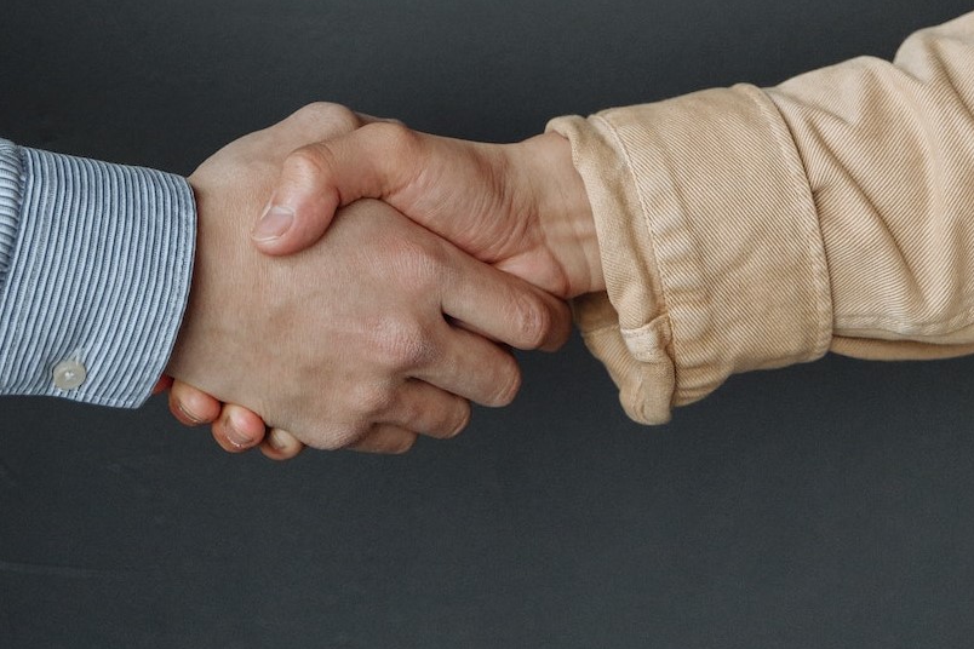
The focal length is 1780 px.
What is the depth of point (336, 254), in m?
0.731
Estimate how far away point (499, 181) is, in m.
0.748
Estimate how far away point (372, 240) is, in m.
0.737
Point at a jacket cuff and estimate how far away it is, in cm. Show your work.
Position in the image: (699, 246)
Endpoints: (689, 95), (705, 395)
Apparent size = √((705 − 689)² + (395 − 95)²) = 300 px
Physical size ≈ 12.0 cm
Depth = focal length × physical size / apparent size = 1780 × 12.0 / 300 = 71.2 cm
